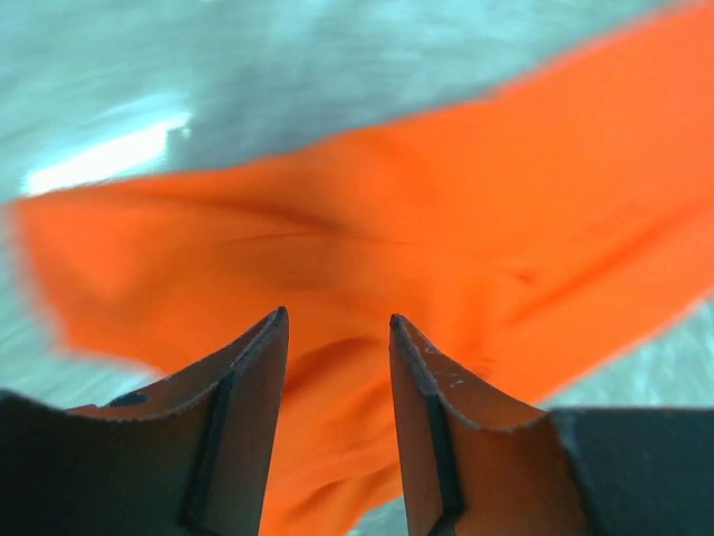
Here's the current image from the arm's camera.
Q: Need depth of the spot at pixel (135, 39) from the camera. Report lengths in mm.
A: 184
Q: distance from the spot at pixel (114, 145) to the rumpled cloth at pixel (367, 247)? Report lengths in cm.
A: 12.9
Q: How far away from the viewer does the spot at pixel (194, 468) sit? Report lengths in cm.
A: 6.6
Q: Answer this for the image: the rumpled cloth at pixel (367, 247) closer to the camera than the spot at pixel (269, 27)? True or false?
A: false
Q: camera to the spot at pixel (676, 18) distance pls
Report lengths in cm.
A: 26.7
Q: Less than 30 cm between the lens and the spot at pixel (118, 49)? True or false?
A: true
